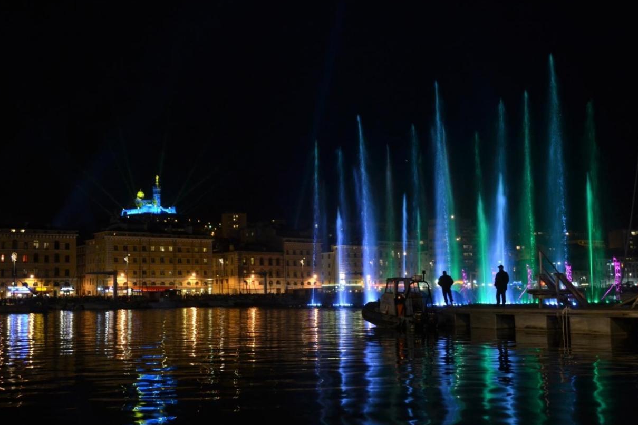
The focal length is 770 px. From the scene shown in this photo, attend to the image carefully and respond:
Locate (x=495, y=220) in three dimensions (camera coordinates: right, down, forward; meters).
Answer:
(17.21, 0.77, 74.83)

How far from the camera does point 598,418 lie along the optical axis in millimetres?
12270

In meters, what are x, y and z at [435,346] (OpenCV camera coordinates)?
(3.96, 4.58, 26.16)

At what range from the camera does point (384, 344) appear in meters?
27.1

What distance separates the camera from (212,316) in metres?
62.4

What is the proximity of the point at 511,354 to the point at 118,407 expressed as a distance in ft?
41.5

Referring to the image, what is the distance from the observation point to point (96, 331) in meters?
39.8

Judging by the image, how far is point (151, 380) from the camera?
17.6 metres

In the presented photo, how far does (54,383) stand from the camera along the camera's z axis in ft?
57.1

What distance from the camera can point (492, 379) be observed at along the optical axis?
16.9 meters

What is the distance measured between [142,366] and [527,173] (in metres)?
43.2

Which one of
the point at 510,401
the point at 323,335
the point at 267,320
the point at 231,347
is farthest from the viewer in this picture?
the point at 267,320

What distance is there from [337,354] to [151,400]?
9.53 m

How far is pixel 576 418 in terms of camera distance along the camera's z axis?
1233cm

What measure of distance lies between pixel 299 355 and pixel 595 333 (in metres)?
11.8

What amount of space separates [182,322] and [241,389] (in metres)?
36.2

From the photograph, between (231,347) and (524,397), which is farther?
(231,347)

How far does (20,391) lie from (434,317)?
2099cm

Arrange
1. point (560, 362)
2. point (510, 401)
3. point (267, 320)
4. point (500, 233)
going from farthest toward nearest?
point (500, 233) > point (267, 320) > point (560, 362) > point (510, 401)

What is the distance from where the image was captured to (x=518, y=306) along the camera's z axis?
111 ft

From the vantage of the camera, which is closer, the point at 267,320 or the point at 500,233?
the point at 267,320

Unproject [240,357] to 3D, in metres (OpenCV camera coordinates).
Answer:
(-2.36, 4.36, 23.00)

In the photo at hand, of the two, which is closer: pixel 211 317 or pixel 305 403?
pixel 305 403
